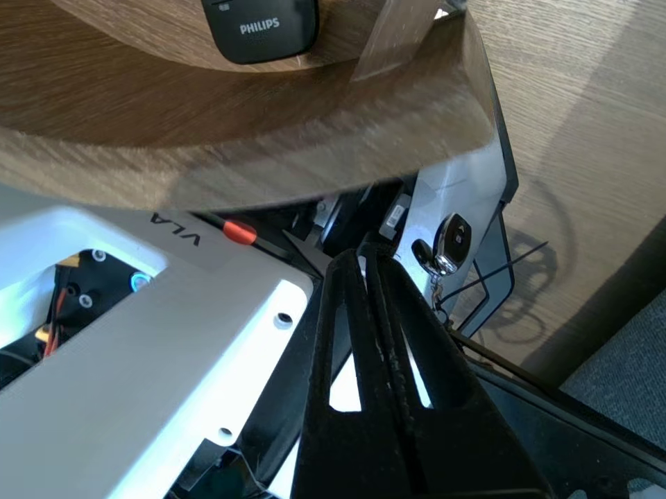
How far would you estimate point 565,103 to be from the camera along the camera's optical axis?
65.6cm

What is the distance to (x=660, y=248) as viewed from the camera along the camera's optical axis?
2.355ft

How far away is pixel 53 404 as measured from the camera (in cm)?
14.4

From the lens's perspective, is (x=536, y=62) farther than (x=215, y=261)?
Yes

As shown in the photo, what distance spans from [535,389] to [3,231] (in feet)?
1.070

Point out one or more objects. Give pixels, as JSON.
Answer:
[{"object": "open drawer", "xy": [193, 159]}]

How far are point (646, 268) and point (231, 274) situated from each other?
2.431ft

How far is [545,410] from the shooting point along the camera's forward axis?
308 millimetres

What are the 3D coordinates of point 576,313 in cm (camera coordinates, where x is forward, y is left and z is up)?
(80.4, -41.8, -11.1)

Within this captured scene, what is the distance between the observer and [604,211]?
71.4 centimetres

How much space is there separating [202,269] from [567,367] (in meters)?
0.824

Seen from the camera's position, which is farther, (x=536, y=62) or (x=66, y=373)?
(x=536, y=62)

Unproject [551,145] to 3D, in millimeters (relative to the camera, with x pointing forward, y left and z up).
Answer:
(686, -321, 154)

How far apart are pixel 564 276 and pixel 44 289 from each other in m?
0.767

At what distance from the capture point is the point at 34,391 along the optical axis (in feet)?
0.472

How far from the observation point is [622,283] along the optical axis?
759 millimetres

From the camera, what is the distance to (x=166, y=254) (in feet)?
0.733
